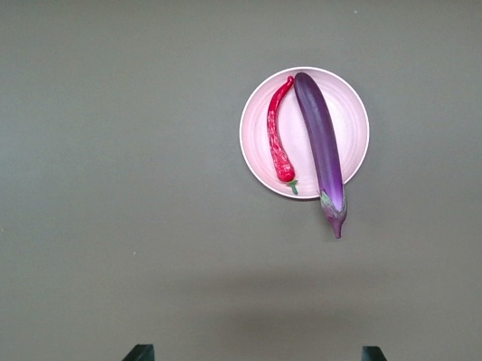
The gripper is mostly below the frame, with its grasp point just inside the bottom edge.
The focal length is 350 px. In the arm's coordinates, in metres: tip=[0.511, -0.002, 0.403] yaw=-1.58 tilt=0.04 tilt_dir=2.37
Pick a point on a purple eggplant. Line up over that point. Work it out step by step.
Purple eggplant: at (309, 95)
Going straight down, the gripper lands at: (282, 229)
Gap right in the image ≈ 0.044 m
Gap up in the image ≈ 0.200 m
Image right, in the arm's axes = (cos(yaw), sin(yaw)) = (cos(-1.58), sin(-1.58)) = (-0.009, -1.000)
Image up, in the arm's axes = (-sin(yaw), cos(yaw)) = (1.000, -0.009)
Move = gap right × image right + gap up × image up = 0.044 × (-0.009, -1.000) + 0.200 × (1.000, -0.009) = (0.200, -0.046) m
Target = tip + move = (0.511, -0.002) + (0.200, -0.046) = (0.711, -0.048) m
Distance to move = √(0.200² + (-0.046)²) = 0.205 m
Lined up to begin with (within 0.02 m)? 0.205 ≥ 0.02, so no
